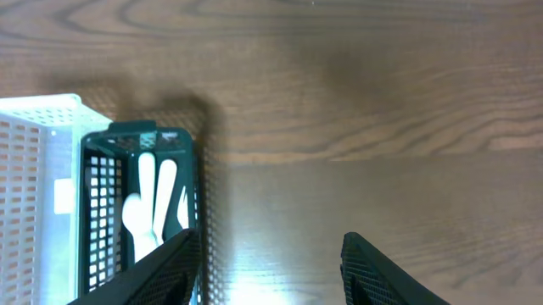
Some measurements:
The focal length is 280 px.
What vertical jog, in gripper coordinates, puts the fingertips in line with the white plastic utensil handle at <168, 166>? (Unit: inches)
Down 4 inches.
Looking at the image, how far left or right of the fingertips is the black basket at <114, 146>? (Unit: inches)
Left 8 inches.
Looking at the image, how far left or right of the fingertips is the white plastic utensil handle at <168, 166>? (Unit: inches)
Left 5 inches.
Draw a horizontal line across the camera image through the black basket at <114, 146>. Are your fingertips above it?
No.
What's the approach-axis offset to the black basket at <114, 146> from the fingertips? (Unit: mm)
Roughly 237 millimeters.
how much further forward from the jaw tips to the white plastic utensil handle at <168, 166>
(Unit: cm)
Roughly 26 centimeters.
